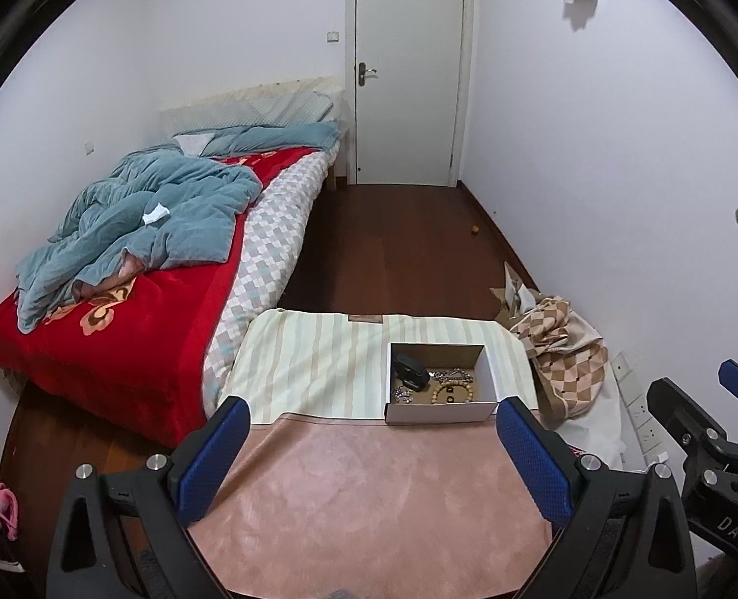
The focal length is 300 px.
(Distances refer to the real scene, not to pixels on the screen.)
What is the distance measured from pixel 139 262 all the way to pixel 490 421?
948 millimetres

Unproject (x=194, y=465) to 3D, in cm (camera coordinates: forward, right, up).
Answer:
(6.6, -5.0, -4.7)

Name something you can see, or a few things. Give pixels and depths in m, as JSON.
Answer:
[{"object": "pink cloth", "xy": [369, 506], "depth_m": 0.362}, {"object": "striped cloth", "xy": [315, 355], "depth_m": 0.564}]

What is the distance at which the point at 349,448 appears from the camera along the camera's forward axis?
0.434 metres

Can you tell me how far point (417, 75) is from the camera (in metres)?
1.762

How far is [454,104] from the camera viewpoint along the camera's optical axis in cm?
191.3

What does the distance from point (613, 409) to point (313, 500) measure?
3.000ft

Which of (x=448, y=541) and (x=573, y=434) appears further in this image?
(x=573, y=434)

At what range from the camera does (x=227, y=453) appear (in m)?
0.085

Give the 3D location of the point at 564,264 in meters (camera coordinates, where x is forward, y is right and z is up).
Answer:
(1.080, 0.828, 0.154)

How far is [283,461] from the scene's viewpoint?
1.340 feet

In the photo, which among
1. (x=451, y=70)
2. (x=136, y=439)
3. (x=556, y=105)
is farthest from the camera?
(x=451, y=70)

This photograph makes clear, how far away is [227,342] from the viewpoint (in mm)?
559

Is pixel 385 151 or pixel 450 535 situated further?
pixel 385 151

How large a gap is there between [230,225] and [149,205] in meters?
0.375

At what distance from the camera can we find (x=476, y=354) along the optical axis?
1.704ft

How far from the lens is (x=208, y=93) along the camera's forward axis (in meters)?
1.692

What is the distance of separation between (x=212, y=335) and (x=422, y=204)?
1.901 meters
